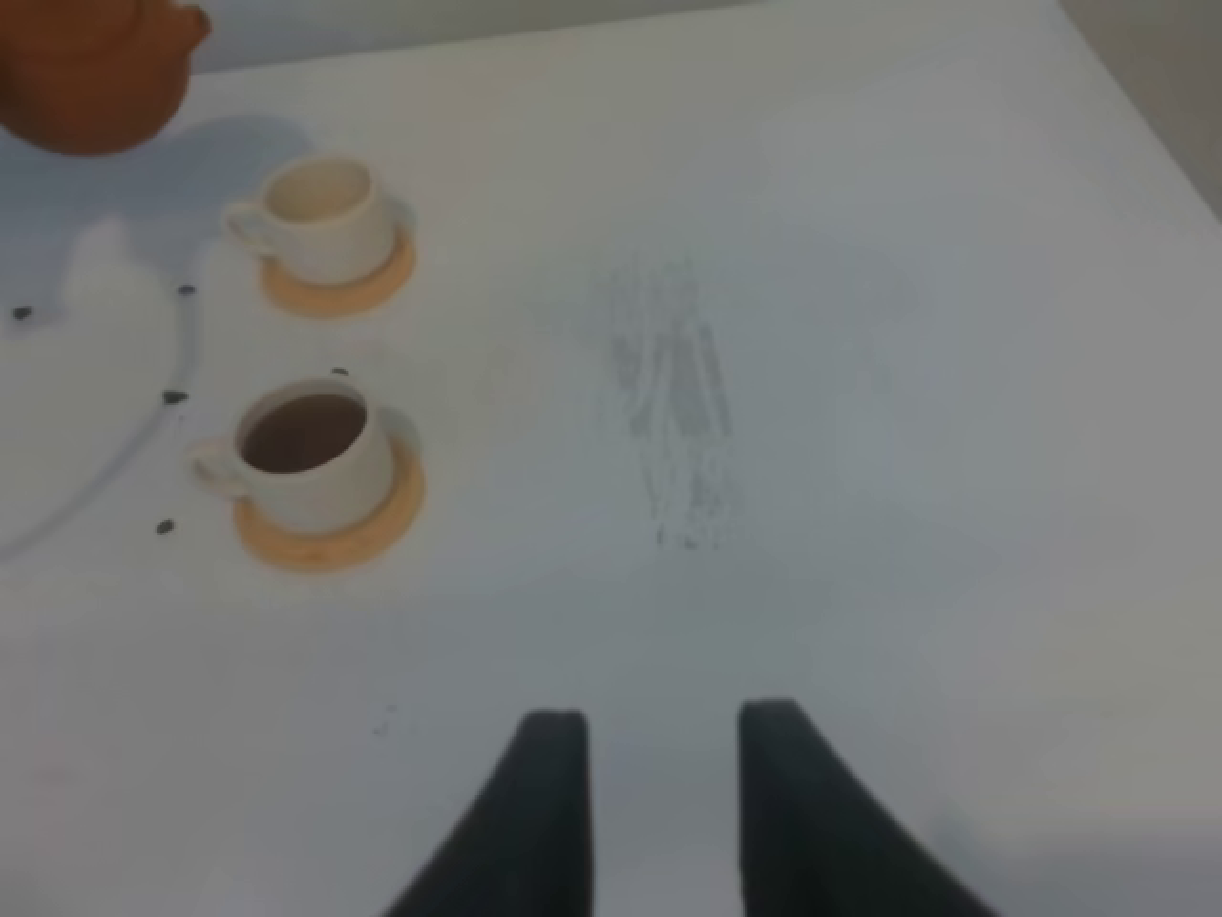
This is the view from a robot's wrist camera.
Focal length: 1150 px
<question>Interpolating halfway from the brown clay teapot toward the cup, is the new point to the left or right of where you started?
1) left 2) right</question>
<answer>2) right</answer>
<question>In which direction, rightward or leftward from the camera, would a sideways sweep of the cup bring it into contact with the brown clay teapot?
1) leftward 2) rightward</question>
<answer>1) leftward</answer>
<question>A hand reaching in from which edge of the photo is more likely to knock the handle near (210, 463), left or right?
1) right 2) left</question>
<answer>2) left</answer>
